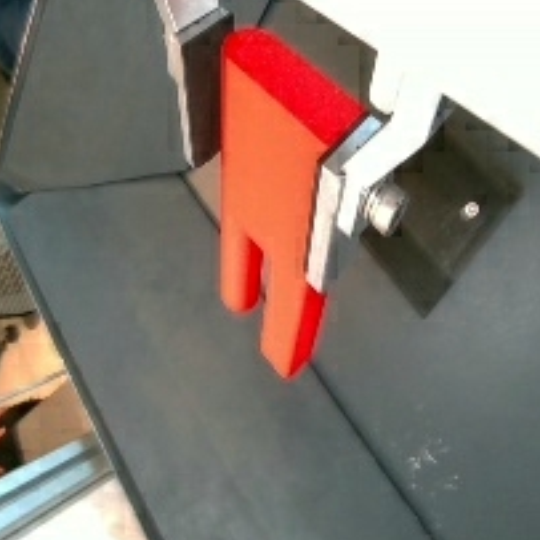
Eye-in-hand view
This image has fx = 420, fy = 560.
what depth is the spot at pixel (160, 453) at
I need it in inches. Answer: 16.3 in.
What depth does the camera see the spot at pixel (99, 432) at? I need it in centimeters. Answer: 42.3 cm.
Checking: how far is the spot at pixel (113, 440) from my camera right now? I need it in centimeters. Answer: 42.0 cm.
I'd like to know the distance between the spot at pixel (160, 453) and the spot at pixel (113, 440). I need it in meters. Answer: 0.053 m.
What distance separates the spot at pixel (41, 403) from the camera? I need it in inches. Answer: 27.9 in.
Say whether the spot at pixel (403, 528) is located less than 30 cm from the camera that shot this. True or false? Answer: False.
